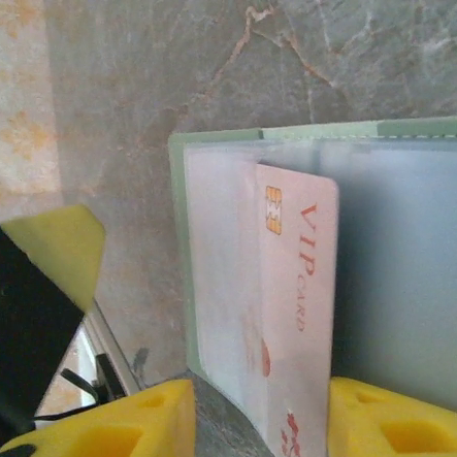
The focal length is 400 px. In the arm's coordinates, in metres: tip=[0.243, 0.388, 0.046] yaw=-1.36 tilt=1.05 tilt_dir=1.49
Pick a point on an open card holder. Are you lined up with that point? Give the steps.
Open card holder: at (388, 130)
Spot straight below the gripper: (300, 381)
Gap right in the picture ≈ 0.011 m
Gap up in the picture ≈ 0.060 m
Picture right, in the arm's axes = (cos(yaw), sin(yaw)) = (cos(-1.36), sin(-1.36)) = (0.209, -0.978)
Picture up, in the arm's axes = (-sin(yaw), cos(yaw)) = (0.978, 0.209)
Move = gap right × picture right + gap up × picture up = 0.011 × (0.209, -0.978) + 0.060 × (0.978, 0.209) = (0.061, 0.002) m
Goal = tip + move = (0.243, 0.388) + (0.061, 0.002) = (0.304, 0.390) m
Length of the move = √(0.061² + 0.002²) = 0.061 m
Lined up (within 0.02 m)? 0.061 ≥ 0.02, so no
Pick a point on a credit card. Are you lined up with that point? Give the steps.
Credit card: at (296, 309)
Spot straight below the gripper: (300, 381)
Gap right in the picture ≈ -0.002 m
Gap up in the picture ≈ 0.018 m
Picture right, in the arm's axes = (cos(yaw), sin(yaw)) = (cos(-1.36), sin(-1.36)) = (0.209, -0.978)
Picture up, in the arm's axes = (-sin(yaw), cos(yaw)) = (0.978, 0.209)
Move = gap right × picture right + gap up × picture up = -0.002 × (0.209, -0.978) + 0.018 × (0.978, 0.209) = (0.017, 0.006) m
Goal = tip + move = (0.243, 0.388) + (0.017, 0.006) = (0.260, 0.394) m
Length of the move = √(0.017² + 0.006²) = 0.018 m
Lined up (within 0.02 m)? 0.018 < 0.02, so yes
